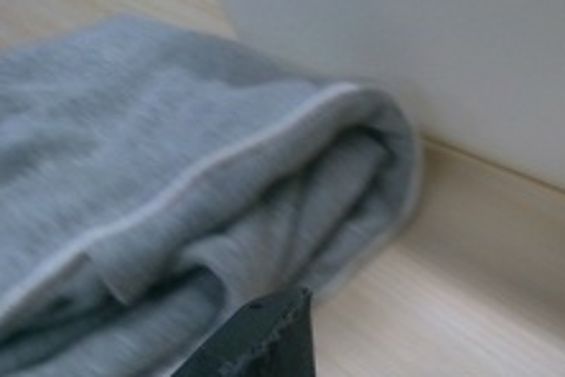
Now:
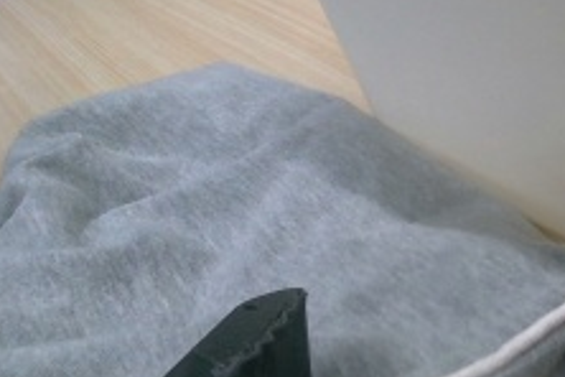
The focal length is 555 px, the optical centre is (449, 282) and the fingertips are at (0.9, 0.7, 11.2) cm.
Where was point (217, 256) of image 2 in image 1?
[104, 141]
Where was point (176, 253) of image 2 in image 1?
[70, 143]
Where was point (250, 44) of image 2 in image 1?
[145, 4]
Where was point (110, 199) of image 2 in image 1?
[9, 109]
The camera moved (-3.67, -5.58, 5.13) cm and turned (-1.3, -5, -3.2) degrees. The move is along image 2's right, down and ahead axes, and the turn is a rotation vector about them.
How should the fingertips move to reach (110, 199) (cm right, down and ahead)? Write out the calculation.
Same point in image 1: (9, 109)
Lens distortion: small
With the camera's turn undone = (9, 109) rotated by (1.3, 5, 3.2) degrees = (90, 84)
Parallax in y = 84 - 199 = -115 px
Pixels from centre = 84 - 282 = -198 px
Depth = (focal length · move down - pixels from centre · move ahead) / parallax = (555 · (-5.58) - (-198) · 5.13) / (-115) = (-3096.9 - (-1015.74)) / (-115) = -2081.16 / (-115) = 18.1 cm
Right of the camera = (x - centre x) · depth / focal length = (110 - 449) · 18.1 / 555 = -11.1 cm
Down from the camera = (y - centre y) · depth / focal length = (199 - 282) · 18.1 / 555 = -2.7 cm
From the fingertips = (right, down, depth) - fingertips = (-11.1, -2.7, 18.1) - (0.9, 0.7, 11.2) = (-12.0, -3.4, 6.9) cm
Between the fingers? no
